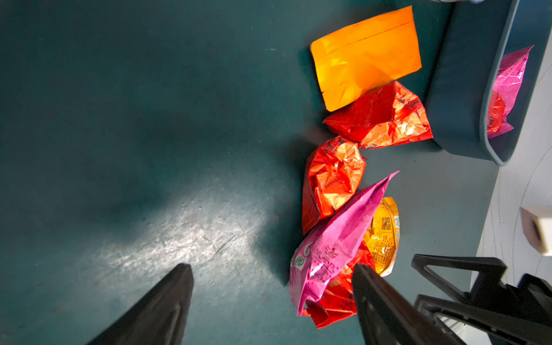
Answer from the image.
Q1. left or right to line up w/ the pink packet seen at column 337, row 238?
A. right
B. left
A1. A. right

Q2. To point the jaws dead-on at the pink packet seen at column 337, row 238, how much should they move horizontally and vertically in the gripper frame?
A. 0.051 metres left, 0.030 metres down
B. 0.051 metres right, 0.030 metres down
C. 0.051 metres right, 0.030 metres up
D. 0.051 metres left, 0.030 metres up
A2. B. 0.051 metres right, 0.030 metres down

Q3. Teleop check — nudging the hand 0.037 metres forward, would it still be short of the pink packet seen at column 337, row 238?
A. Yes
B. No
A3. A. Yes

